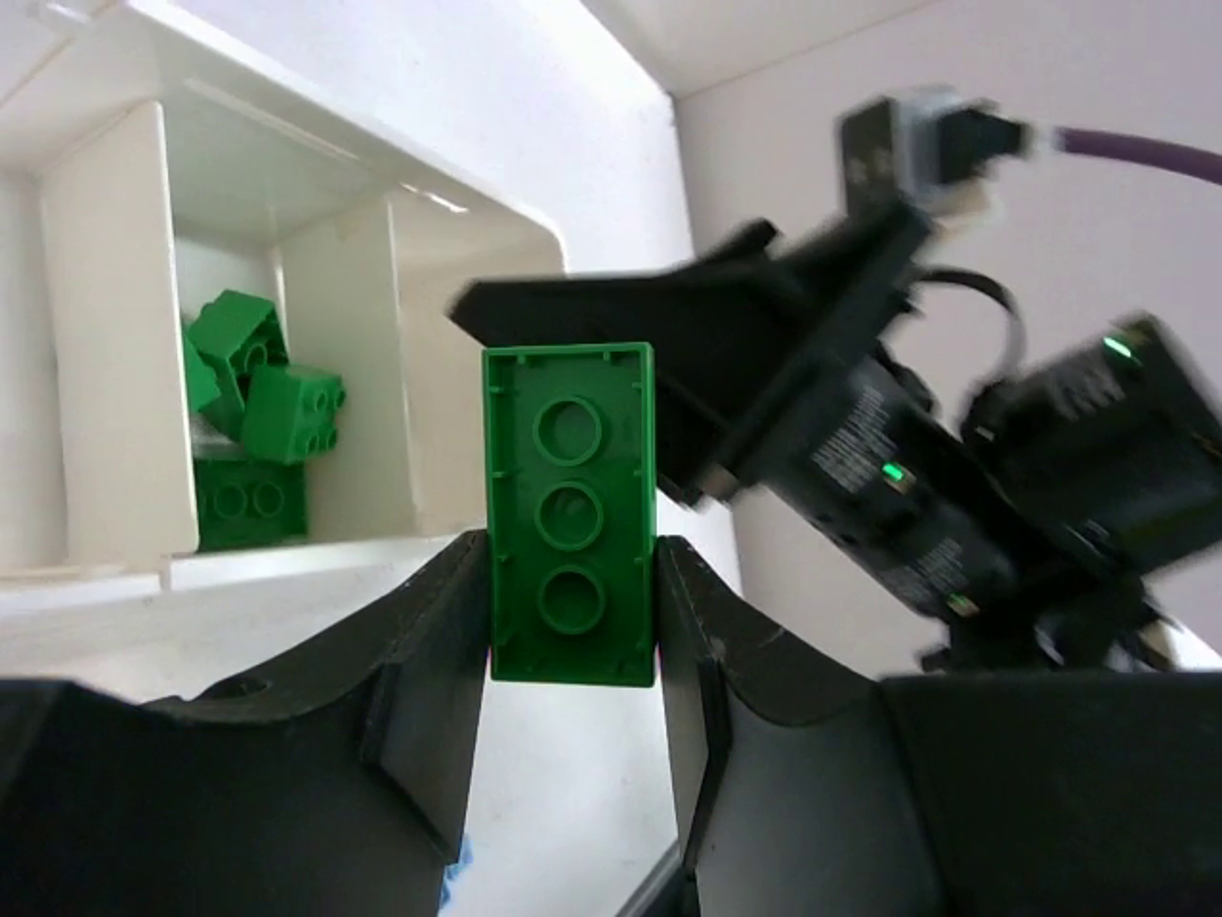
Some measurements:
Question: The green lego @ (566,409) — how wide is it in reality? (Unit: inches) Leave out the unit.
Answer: 1.2

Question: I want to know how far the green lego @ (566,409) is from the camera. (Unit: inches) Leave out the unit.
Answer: 5.5

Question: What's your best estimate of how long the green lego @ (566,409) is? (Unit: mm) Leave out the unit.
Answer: 63

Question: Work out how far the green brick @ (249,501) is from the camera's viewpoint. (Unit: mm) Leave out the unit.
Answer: 267

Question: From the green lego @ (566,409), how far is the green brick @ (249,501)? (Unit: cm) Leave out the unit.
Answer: 17.8

